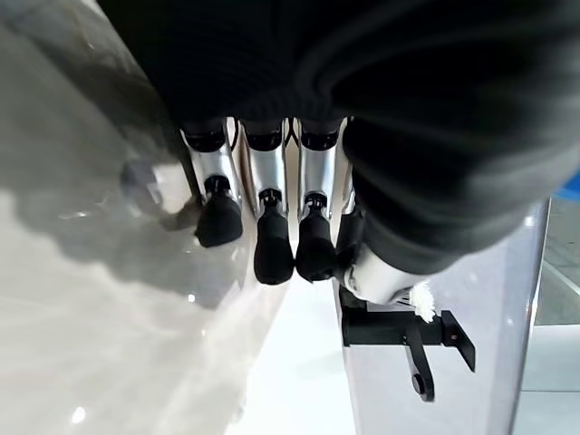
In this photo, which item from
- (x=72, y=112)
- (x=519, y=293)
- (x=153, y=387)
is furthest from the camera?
(x=519, y=293)

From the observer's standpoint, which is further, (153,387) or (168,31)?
(153,387)

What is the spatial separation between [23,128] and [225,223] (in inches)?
2.69

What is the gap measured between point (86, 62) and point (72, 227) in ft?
0.170

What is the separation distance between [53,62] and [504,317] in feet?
2.350

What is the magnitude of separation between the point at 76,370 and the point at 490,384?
80.6cm

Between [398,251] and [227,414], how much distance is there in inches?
5.64

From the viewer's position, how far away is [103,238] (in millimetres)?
98

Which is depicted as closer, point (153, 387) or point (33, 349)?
point (33, 349)

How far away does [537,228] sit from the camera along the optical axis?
0.480 metres

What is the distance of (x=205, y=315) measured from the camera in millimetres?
155

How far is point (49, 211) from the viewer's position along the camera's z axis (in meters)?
0.082

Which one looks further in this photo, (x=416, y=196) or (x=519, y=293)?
(x=519, y=293)

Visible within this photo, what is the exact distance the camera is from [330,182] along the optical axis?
0.140 m

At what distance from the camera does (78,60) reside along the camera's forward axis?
0.087 metres

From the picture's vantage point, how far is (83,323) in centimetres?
9.3

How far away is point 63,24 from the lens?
0.079m

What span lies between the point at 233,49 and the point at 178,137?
0.214ft

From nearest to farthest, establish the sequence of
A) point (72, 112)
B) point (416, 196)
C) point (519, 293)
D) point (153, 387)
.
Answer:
1. point (416, 196)
2. point (72, 112)
3. point (153, 387)
4. point (519, 293)

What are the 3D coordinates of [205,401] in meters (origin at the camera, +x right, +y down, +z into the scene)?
(-0.049, 0.089, 0.152)

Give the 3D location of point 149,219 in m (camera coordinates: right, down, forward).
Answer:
(-0.059, -0.006, 0.115)

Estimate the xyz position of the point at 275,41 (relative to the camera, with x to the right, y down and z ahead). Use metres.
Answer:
(-0.004, -0.039, 0.058)

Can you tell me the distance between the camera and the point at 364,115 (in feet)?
0.208
